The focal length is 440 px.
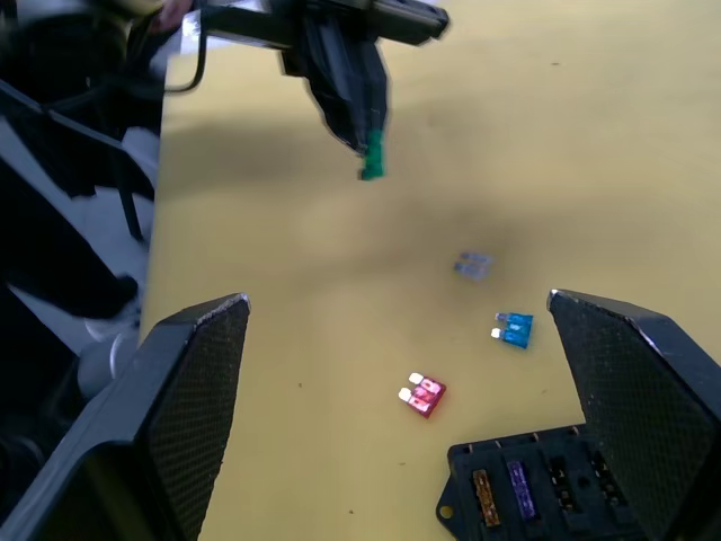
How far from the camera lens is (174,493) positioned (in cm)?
6.2

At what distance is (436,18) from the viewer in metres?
0.224

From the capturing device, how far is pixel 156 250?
12.12 inches

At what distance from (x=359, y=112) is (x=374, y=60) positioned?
3.7 cm

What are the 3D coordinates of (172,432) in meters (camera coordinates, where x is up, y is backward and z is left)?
(-0.023, -0.062, 0.027)

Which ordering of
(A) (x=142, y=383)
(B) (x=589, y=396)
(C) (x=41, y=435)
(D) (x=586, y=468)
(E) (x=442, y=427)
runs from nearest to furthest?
(A) (x=142, y=383) → (B) (x=589, y=396) → (D) (x=586, y=468) → (E) (x=442, y=427) → (C) (x=41, y=435)

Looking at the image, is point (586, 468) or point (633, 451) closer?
point (633, 451)

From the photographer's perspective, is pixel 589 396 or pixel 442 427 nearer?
pixel 589 396

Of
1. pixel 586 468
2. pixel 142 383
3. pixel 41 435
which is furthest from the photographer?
pixel 41 435

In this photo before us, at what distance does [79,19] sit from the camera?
0.831ft

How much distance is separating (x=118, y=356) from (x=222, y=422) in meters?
0.376

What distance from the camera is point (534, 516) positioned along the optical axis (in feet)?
0.542

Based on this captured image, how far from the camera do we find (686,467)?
0.202ft

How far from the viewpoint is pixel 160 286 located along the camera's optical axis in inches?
11.41

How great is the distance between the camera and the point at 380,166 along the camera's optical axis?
0.185 m

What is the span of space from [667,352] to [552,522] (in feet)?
0.424

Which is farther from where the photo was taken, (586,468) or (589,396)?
(586,468)

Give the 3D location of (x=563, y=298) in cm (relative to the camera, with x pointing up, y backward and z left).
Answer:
(-0.6, -9.9, -4.6)

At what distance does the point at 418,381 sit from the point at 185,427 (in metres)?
0.172

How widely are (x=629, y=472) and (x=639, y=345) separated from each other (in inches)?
0.92

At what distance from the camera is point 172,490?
6.2cm

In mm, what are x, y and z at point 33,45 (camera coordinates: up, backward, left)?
(138, -264, 201)

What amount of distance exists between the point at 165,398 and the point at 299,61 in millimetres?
191
